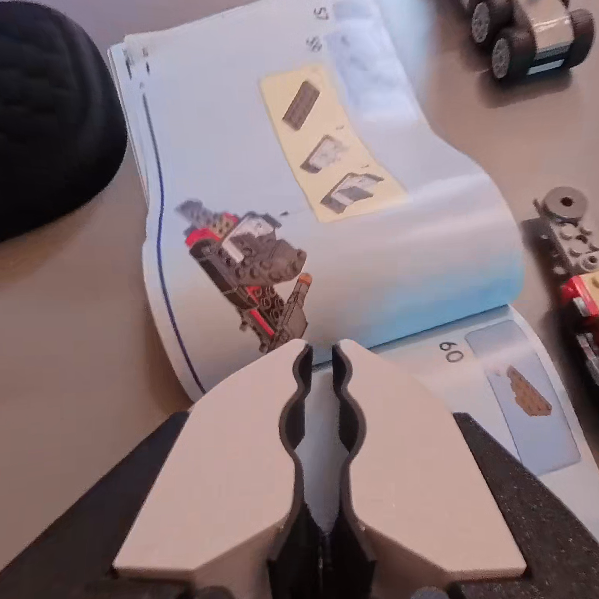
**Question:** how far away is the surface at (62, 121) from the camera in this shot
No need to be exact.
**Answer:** 20 cm

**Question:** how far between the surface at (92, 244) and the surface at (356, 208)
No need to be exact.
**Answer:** 12 cm

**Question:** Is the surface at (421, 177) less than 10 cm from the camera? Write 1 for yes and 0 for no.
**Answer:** 0

